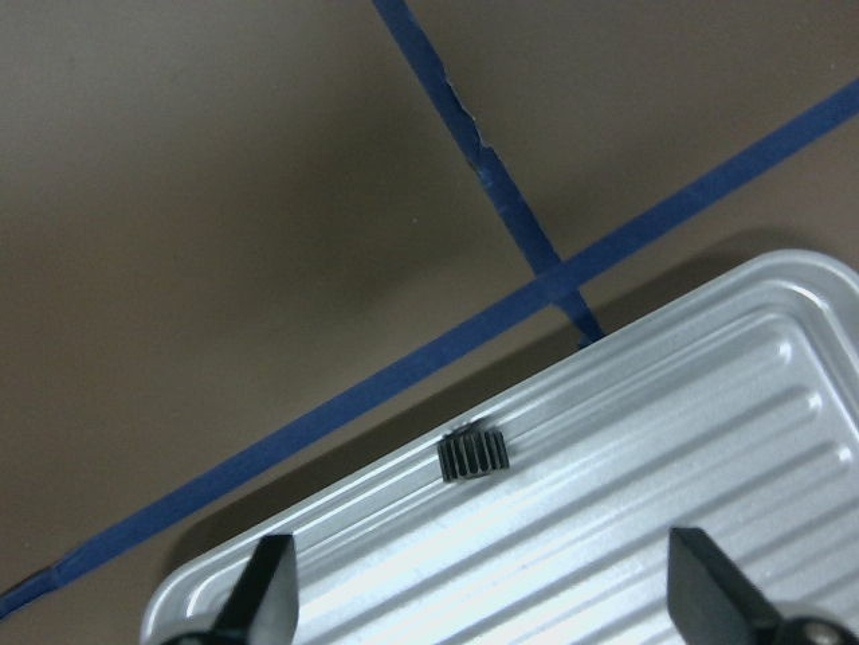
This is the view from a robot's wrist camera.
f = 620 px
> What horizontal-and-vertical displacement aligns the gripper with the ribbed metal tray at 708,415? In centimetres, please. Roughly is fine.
8 centimeters right; 2 centimeters up
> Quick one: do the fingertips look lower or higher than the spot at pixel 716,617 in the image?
higher
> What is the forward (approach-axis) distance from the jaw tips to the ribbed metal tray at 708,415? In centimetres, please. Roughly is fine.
5 centimeters
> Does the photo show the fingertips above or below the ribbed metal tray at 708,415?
below
